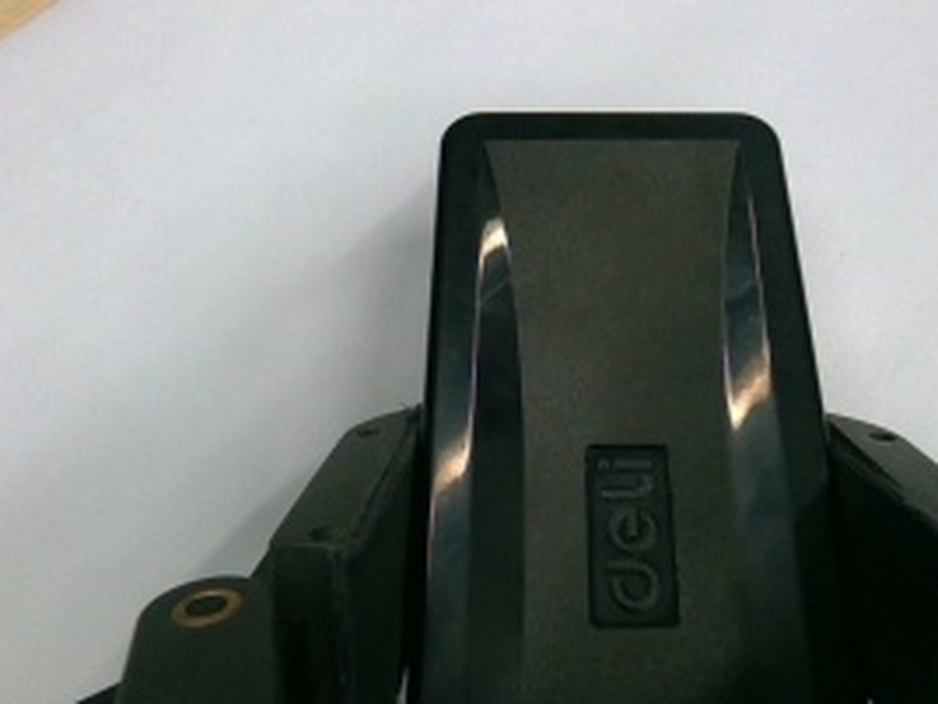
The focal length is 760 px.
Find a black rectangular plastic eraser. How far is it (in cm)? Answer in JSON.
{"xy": [621, 457], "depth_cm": 8.3}
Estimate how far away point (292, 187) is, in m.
0.144
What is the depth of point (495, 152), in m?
0.096
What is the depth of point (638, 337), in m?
0.088
